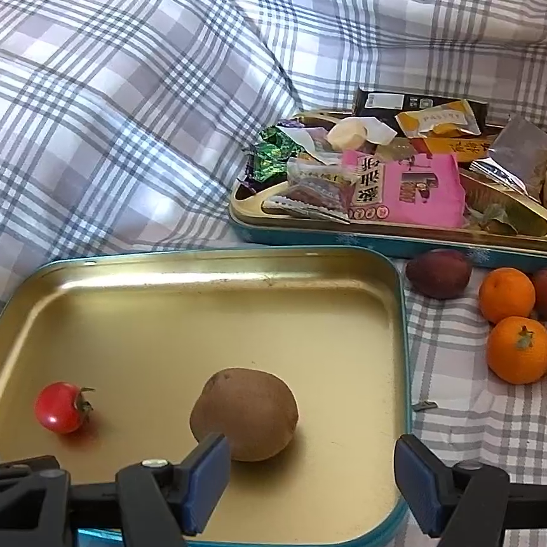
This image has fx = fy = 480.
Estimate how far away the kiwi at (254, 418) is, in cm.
25.2
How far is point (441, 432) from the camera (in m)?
0.258
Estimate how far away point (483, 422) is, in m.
0.256
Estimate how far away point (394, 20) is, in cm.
37.0
